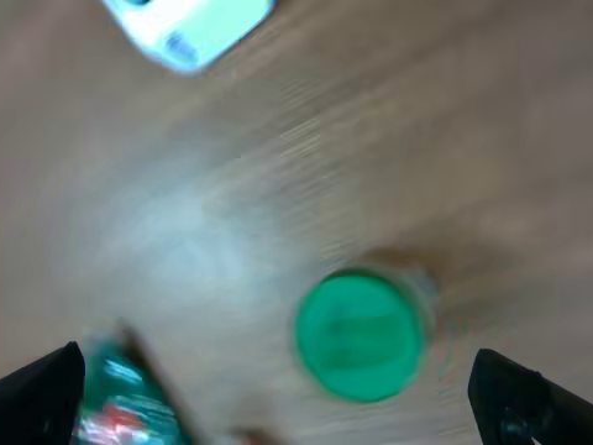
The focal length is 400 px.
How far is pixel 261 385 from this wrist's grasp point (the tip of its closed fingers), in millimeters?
243

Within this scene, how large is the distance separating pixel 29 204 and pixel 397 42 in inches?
15.25

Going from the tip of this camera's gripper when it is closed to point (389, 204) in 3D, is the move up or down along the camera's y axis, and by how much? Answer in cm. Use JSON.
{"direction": "up", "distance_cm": 4.7}

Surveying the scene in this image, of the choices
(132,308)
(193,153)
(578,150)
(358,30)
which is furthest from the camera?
(132,308)

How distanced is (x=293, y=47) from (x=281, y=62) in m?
0.014

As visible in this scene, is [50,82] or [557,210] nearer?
[557,210]

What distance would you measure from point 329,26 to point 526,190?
0.170 meters

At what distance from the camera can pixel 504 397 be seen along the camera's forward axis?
83 mm

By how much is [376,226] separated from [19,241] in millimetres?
379

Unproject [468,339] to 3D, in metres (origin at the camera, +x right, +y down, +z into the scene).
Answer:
(0.111, 0.075, 0.262)

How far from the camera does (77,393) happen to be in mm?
91

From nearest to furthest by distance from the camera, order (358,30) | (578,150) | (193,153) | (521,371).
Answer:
(521,371), (578,150), (358,30), (193,153)

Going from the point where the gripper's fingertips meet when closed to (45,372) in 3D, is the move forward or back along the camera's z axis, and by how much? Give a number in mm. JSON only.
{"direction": "back", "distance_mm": 17}

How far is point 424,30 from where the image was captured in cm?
26.2

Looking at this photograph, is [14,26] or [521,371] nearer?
[521,371]

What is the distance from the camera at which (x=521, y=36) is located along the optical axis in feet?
0.797

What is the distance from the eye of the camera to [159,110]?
339 millimetres

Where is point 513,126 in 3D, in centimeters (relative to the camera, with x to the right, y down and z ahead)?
(13.1, -5.8, 24.7)

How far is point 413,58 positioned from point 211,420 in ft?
1.055

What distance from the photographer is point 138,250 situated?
35.6cm

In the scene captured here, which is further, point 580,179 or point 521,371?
point 580,179

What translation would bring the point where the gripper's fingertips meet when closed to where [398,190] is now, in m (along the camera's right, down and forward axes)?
(0.073, -0.056, 0.178)

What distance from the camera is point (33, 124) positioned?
1.299 feet

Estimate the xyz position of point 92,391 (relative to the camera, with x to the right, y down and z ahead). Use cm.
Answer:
(-19.4, 16.0, 36.8)

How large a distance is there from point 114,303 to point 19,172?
183 mm

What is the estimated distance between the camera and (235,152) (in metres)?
0.315

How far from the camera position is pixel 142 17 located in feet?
0.859
